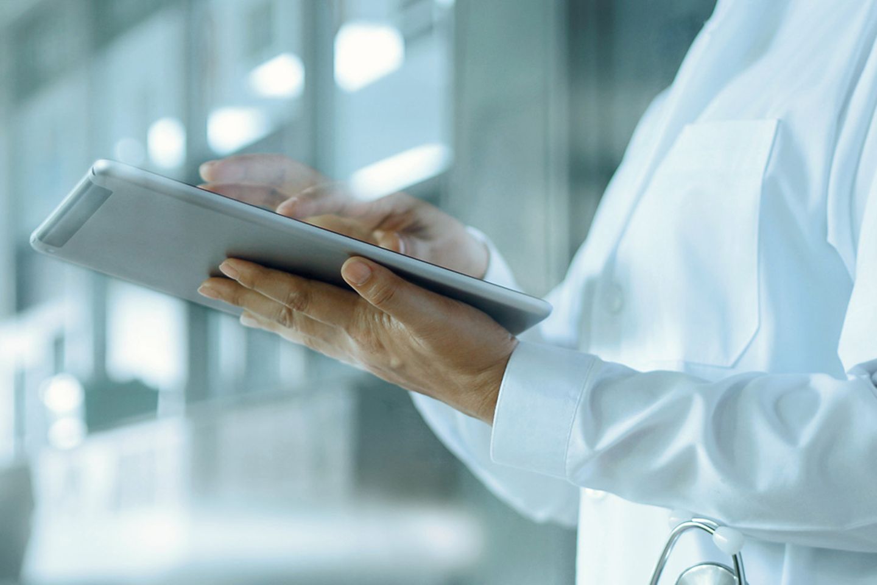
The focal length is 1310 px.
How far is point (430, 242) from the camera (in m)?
0.848
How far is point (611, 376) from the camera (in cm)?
66.9
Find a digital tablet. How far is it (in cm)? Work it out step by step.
Location: (220, 231)
Edge pixels: (52, 213), (550, 308)
Apparent size = √((550 - 52)² + (308 - 213)²) = 507 px
True size ≈ 24.8 cm
Distance from the camera = focal length × true size / apparent size = 1310 × 24.8 / 507 = 64.1 cm
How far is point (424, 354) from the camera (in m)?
0.663
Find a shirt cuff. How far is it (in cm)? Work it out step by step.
Location: (539, 406)
Edge pixels: (520, 467), (557, 348)
Apparent size = √((557 - 520)² + (467 - 348)²) = 125 px
True size ≈ 6.3 cm
Distance from the camera = focal length × true size / apparent size = 1310 × 6.3 / 125 = 66.0 cm
